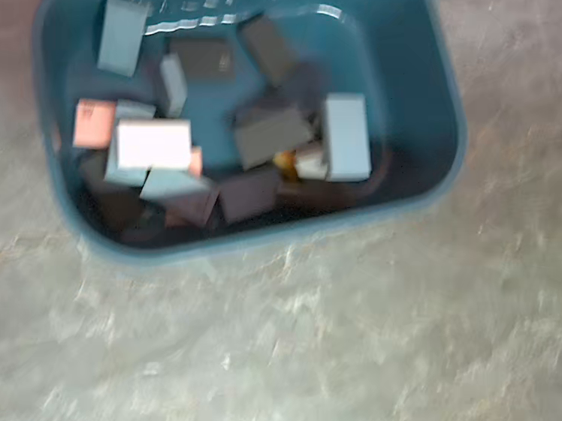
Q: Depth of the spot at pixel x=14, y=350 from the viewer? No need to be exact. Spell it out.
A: Twenty-eight centimetres
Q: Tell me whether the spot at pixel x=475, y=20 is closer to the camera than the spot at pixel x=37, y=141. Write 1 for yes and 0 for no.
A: 0
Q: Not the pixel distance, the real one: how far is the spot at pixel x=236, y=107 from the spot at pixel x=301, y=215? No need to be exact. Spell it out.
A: Eight centimetres
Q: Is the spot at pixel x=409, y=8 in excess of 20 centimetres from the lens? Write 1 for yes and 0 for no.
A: 1
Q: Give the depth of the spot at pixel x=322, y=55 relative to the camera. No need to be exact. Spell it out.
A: Thirty-seven centimetres
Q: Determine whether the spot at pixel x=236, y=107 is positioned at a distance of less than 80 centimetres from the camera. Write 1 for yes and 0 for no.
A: 1
